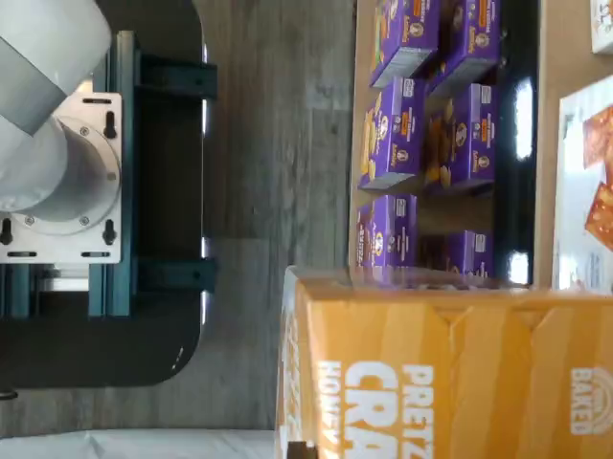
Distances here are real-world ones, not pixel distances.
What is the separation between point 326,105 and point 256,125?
0.138m

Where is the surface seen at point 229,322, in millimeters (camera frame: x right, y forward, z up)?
(-155, 1052, -151)

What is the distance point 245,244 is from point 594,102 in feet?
2.597

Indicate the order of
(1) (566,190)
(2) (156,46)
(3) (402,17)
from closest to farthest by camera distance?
(1) (566,190) < (2) (156,46) < (3) (402,17)

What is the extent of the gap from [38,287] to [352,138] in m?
0.575

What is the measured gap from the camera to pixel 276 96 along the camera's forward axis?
1.081 meters

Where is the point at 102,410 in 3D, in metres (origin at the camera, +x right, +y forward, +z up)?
(-0.369, 1.014, -0.298)

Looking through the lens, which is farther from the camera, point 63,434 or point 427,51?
point 63,434

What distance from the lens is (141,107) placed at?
0.714 m

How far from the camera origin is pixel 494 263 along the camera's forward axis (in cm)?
42.4

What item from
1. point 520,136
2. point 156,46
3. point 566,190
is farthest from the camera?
point 156,46

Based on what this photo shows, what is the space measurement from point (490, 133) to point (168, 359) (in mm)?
546

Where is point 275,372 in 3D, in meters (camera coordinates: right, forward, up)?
(-0.072, 1.055, -0.242)

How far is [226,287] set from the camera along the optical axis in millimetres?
1054

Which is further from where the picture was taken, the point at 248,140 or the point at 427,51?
the point at 248,140

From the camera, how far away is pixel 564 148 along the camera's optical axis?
35.4 centimetres

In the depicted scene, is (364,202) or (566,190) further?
(364,202)

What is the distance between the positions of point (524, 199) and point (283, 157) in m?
0.731

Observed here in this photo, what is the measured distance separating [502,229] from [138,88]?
45.1 cm

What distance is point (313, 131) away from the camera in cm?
108.8

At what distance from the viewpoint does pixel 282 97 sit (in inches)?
42.63

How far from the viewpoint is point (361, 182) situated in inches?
38.87

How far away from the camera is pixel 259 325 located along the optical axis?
105.9cm
